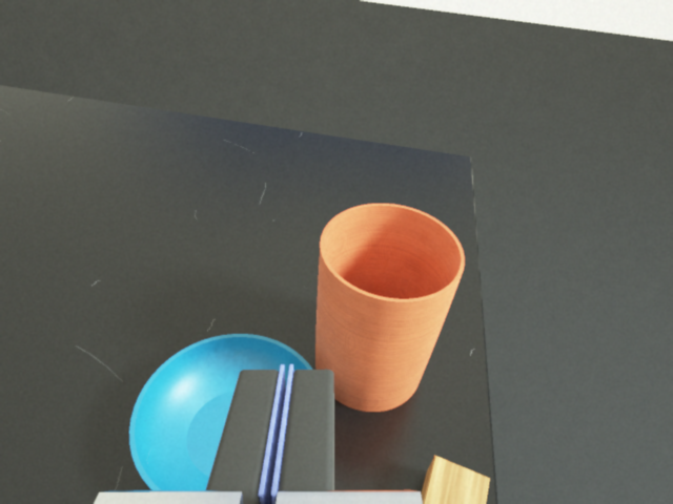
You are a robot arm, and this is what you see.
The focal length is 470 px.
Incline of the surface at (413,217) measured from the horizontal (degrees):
89°
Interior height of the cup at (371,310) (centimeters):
10.4cm
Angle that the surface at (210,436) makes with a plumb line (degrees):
90°
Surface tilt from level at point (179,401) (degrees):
34°
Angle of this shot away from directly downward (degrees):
47°
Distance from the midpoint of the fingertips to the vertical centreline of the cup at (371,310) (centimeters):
15.1cm
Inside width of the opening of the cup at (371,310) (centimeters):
7.6cm
